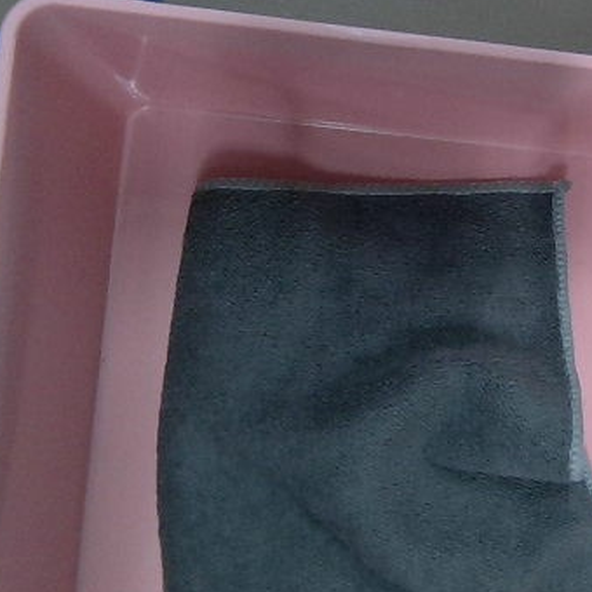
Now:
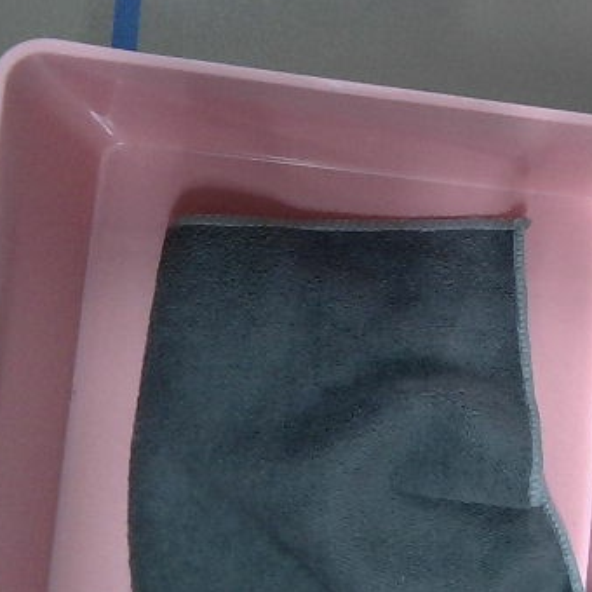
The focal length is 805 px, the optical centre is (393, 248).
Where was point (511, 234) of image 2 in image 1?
[550, 197]
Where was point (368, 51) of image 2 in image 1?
[399, 7]
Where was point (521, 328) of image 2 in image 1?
[561, 296]
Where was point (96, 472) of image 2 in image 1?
[126, 442]
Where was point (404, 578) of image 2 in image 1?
[439, 554]
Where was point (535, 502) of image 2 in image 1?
[576, 476]
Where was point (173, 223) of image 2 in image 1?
[198, 188]
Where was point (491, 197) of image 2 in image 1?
[530, 158]
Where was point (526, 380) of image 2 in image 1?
[567, 350]
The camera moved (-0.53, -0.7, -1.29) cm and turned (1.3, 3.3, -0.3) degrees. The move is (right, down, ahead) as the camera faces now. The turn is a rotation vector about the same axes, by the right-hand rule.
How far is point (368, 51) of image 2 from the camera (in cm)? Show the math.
Same point in image 1: (399, 7)
Lens distortion: small
Without the rotation = (399, 7) rotated by (-1.3, -3.3, 0.3) degrees = (354, 26)
Disparity in y = 26 - 51 = -25 px
Pixels from centre = 26 - 248 = -222 px
Depth = (focal length * move down - pixels from centre * move ahead) / disparity = (805 * (-0.7) - (-222) * (-1.29)) / (-25) = (-563.5 - 286.38) / (-25) = -849.88 / (-25) = 34.0 cm
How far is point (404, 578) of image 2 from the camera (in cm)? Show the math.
Same point in image 1: (439, 554)
Lens distortion: small
Without the rotation = (439, 554) rotated by (-1.3, -3.3, 0.3) degrees = (391, 575)
Disparity in x = 391 - 404 = -13 px
Pixels from centre = 391 - 393 = -2 px
Depth = (focal length * move right - pixels from centre * move ahead) / disparity = (805 * (-0.53) - (-2) * (-1.29)) / (-13) = (-426.65 - 2.58) / (-13) = -429.23 / (-13) = 33.0 cm
